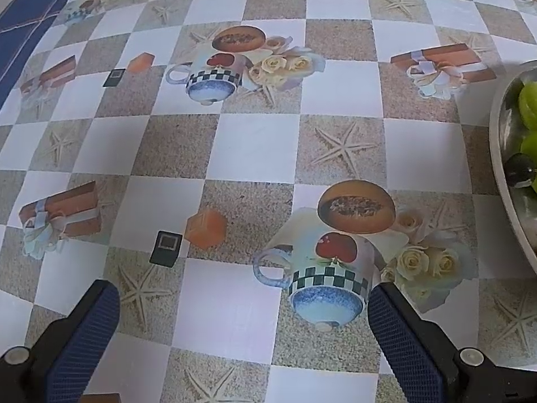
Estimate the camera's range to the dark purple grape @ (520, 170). 178 millimeters
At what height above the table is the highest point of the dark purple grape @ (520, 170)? 32 millimeters
